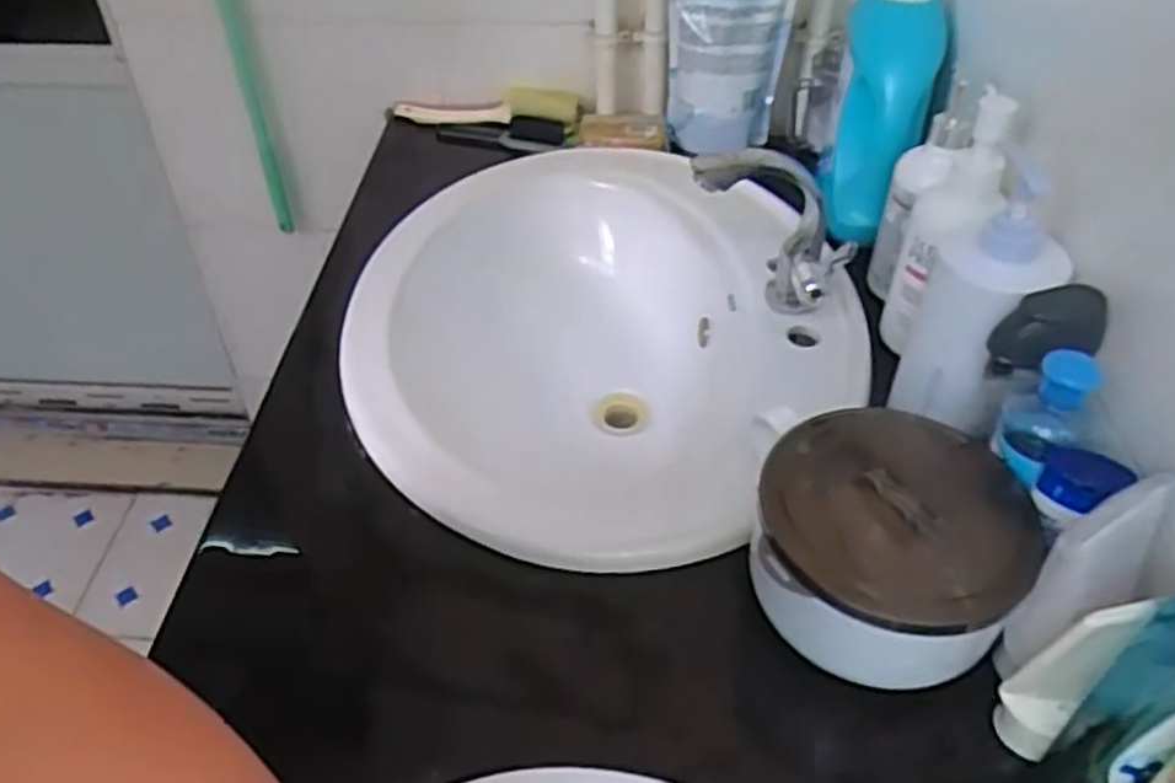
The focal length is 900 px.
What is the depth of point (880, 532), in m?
0.504
